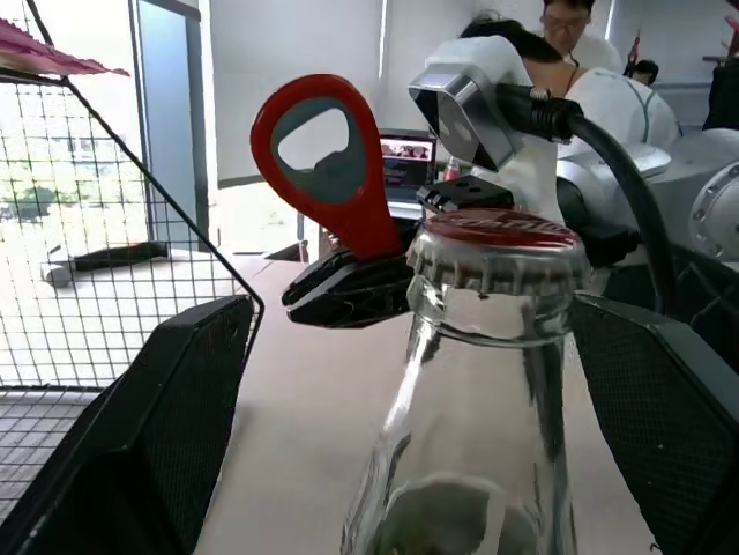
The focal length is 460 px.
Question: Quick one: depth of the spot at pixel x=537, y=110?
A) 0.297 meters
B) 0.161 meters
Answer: B) 0.161 meters

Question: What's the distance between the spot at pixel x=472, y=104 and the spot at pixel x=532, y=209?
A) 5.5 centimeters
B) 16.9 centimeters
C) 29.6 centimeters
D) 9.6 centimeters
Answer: A) 5.5 centimeters

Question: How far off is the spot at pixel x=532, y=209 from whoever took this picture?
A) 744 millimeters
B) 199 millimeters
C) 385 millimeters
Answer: B) 199 millimeters

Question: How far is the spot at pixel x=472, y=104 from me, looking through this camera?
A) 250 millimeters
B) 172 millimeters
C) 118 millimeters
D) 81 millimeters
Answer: B) 172 millimeters

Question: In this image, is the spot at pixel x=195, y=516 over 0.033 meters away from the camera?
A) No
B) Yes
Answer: B) Yes

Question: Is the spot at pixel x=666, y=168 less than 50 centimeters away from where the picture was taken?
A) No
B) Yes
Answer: B) Yes

